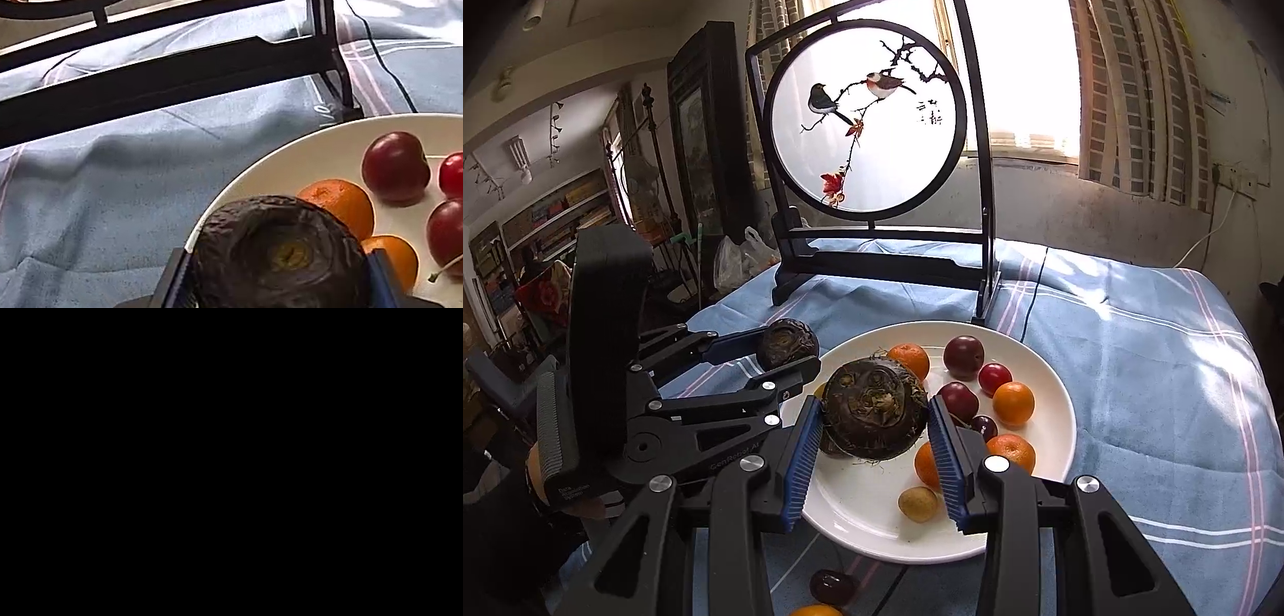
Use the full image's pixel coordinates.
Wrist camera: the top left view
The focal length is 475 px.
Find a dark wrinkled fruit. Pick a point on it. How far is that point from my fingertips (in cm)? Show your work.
Where the fingertips would meet: at (276, 268), depth ≈ 13.1 cm
Dark wrinkled fruit: at (281, 275), depth ≈ 10.6 cm
Forward = object depth − fingertip depth = 10.6 − 13.1 = -2.5 cm
Right of the fingertips ≈ 0.1 cm
Down from the fingertips ≈ -0.5 cm
Straight-line distance = √(forward² + right² + down²) = √((-2.5)² + 0.1² + (-0.5)²) = 2.6 cm
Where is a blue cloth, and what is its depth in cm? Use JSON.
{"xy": [38, 225], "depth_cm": 30.1}
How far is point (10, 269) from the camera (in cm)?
27.6
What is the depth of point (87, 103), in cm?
36.7
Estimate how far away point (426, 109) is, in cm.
37.0
